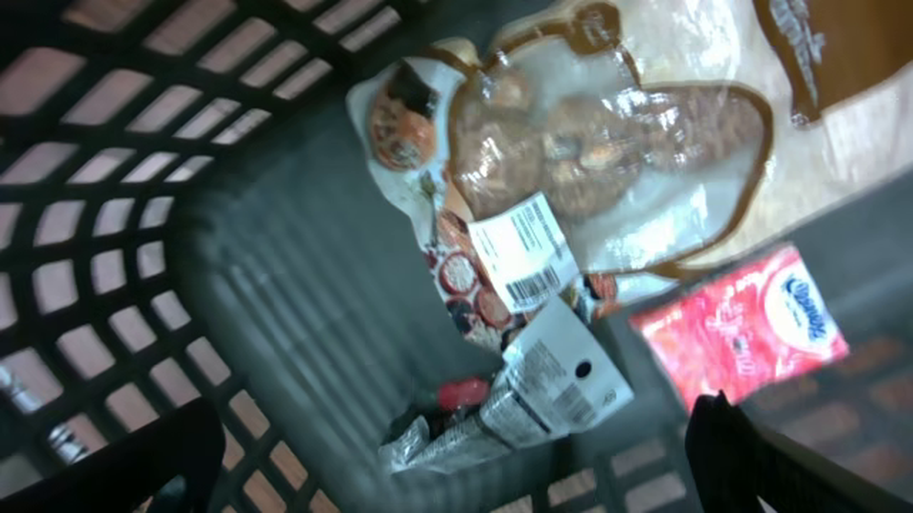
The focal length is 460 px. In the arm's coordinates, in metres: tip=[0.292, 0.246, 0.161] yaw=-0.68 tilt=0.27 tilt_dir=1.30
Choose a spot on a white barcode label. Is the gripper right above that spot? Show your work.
White barcode label: pixel (518, 240)
Going straight down, the gripper lands at: (484, 275)
Gap right in the picture ≈ 0.015 m
Gap up in the picture ≈ 0.017 m
Picture right, in the arm's axes = (cos(yaw), sin(yaw)) = (cos(-0.68), sin(-0.68)) = (0.778, -0.629)
Picture up, in the arm's axes = (-sin(yaw), cos(yaw)) = (0.629, 0.778)
Move = gap right * picture right + gap up * picture up = 0.015 * (0.778, -0.629) + 0.017 * (0.629, 0.778) = (0.022, 0.004) m
Target = tip + move = (0.292, 0.246) + (0.022, 0.004) = (0.314, 0.250) m
Length of the move = sqrt(0.022^2 + 0.004^2) = 0.022 m
Lined up (within 0.02 m)? 0.022 >= 0.02, so no
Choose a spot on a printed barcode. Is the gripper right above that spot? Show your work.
Printed barcode: pixel (572, 406)
Going straight down, the gripper lands at: (484, 275)
Gap right in the picture ≈ 0.046 m
Gap up in the picture ≈ -0.070 m
Picture right, in the arm's axes = (cos(yaw), sin(yaw)) = (cos(-0.68), sin(-0.68)) = (0.778, -0.629)
Picture up, in the arm's axes = (-sin(yaw), cos(yaw)) = (0.629, 0.778)
Move = gap right * picture right + gap up * picture up = 0.046 * (0.778, -0.629) + (-0.070) * (0.629, 0.778) = (-0.008, -0.083) m
Target = tip + move = (0.292, 0.246) + (-0.008, -0.083) = (0.284, 0.163) m
Length of the move = sqrt((-0.008)^2 + (-0.083)^2) = 0.083 m
Lined up (within 0.02 m)? 0.083 >= 0.02, so no
